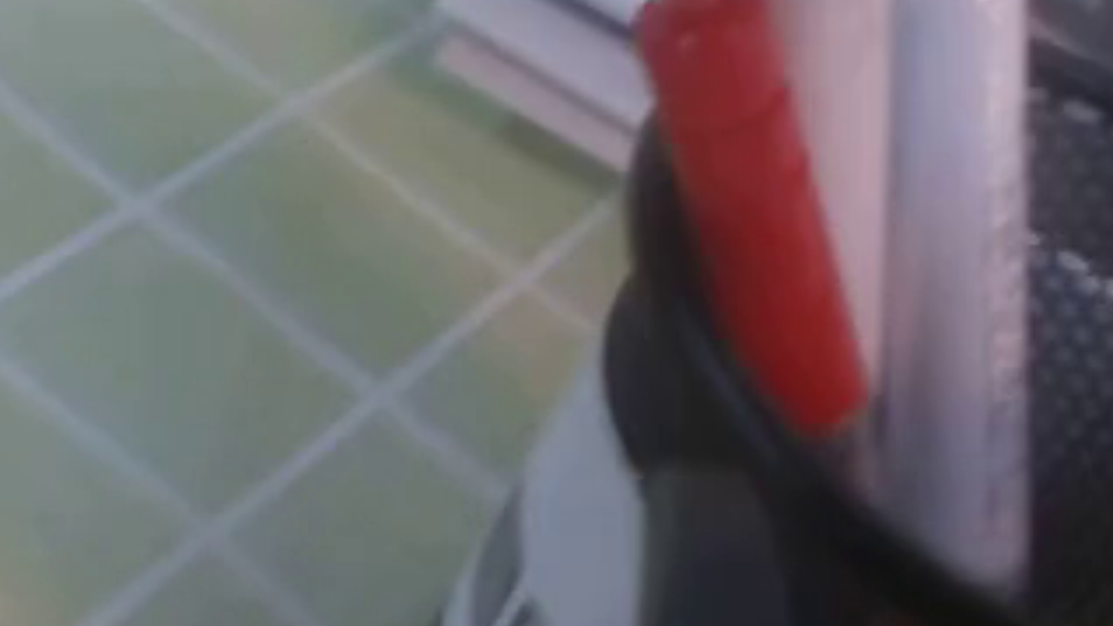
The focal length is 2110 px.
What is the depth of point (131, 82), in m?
0.339
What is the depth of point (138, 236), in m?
0.314
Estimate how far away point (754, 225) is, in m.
0.185
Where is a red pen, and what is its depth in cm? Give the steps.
Location: (715, 61)
Edge pixels: (682, 188), (807, 156)
Apparent size = √((807 - 682)² + (188 - 156)²) = 129 px
Physical size ≈ 1.1 cm
Depth = focal length × physical size / apparent size = 2110 × 1.1 / 129 = 18.0 cm
